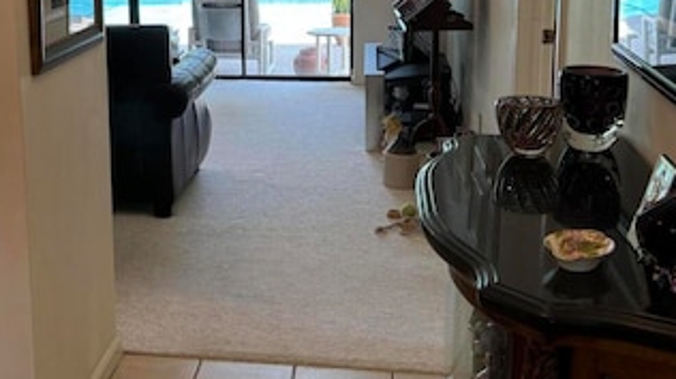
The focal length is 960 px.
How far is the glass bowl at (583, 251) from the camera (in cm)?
139.3
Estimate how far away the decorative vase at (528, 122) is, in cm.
187.2
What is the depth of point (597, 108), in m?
1.763
